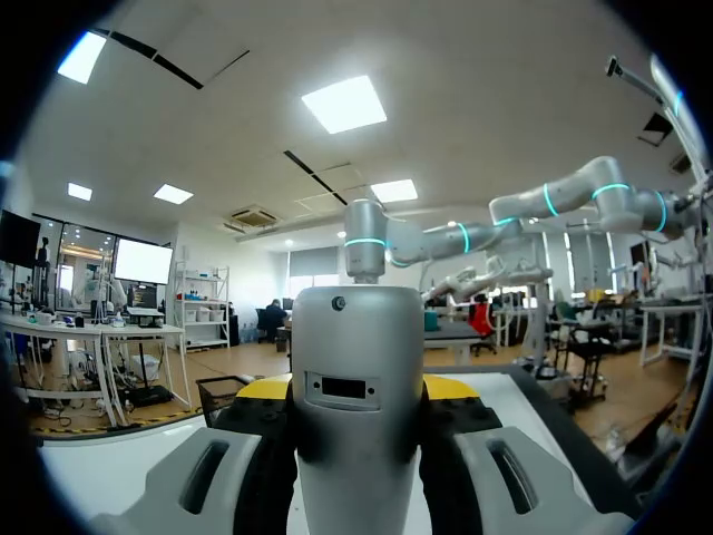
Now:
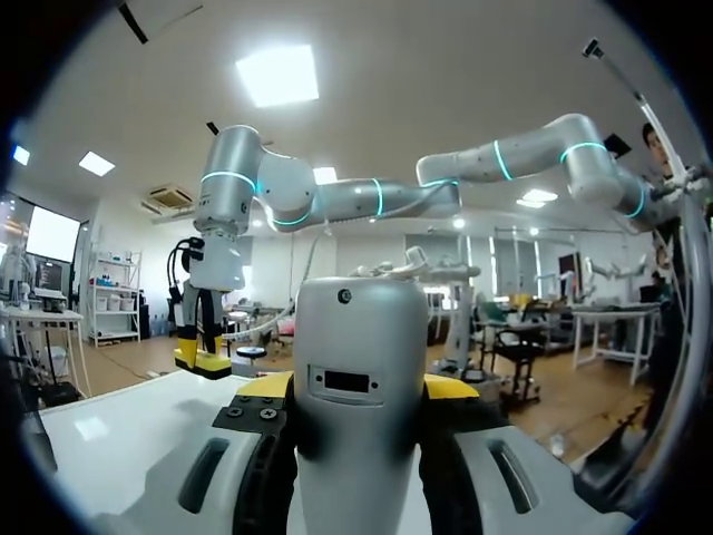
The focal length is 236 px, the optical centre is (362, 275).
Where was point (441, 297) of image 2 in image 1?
[522, 295]
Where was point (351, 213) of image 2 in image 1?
[447, 252]
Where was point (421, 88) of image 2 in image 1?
[477, 99]
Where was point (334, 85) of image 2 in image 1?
[398, 106]
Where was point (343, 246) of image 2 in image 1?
hidden
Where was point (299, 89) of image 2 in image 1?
[366, 114]
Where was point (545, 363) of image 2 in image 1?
[613, 361]
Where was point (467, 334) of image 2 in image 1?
[543, 333]
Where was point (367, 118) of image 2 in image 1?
[434, 132]
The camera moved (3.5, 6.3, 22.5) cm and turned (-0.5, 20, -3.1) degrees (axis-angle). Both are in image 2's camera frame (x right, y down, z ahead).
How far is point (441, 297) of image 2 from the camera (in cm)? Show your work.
Match in image 1: (522, 295)
Lens distortion: too large to triangulate
Estimated depth ≈ 483.4 cm
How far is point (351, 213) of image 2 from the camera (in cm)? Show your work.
Match in image 1: (447, 252)
Lens distortion: small
With the camera's turn undone = (447, 252) rotated by (0.5, -20, 3.1) degrees = (362, 254)
Shift in y = 254 - 213 = 41 px
Pixels from centre = 254 - 275 = -21 px
Depth = (focal length · move down - pixels from centre · move ahead) / shift = (236 · 6.3 - (-21) · 22.5) / 41 = (1486.8 - (-472.5)) / 41 = 1959.3 / 41 = 47.8 cm
